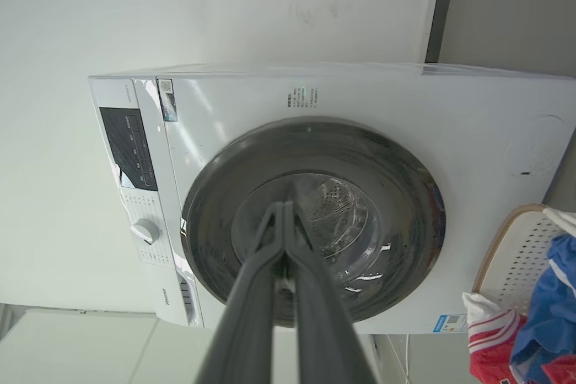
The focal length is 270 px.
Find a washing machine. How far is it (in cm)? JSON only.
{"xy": [450, 152], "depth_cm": 45.7}
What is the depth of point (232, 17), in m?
0.88
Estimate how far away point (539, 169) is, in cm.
47.2
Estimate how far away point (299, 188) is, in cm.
53.9
